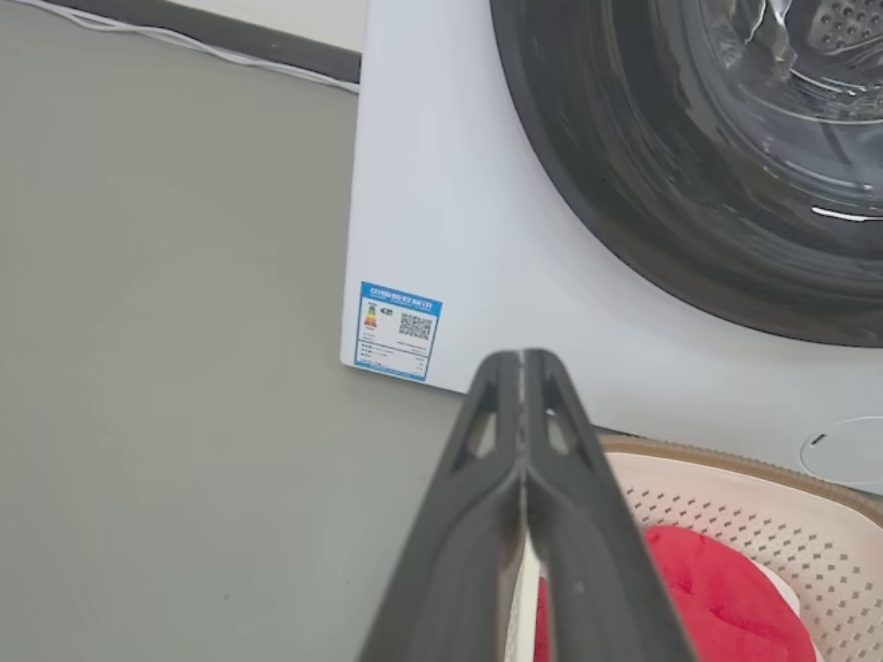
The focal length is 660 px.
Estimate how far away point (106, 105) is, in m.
0.852
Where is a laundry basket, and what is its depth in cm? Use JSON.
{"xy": [793, 521], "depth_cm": 52.7}
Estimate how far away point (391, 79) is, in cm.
44.1
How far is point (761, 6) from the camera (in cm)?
39.4
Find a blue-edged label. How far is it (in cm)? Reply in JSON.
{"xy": [394, 316], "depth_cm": 60.0}
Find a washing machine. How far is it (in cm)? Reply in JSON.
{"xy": [859, 89], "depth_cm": 42.0}
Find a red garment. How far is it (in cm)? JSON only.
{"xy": [745, 631], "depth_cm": 46.9}
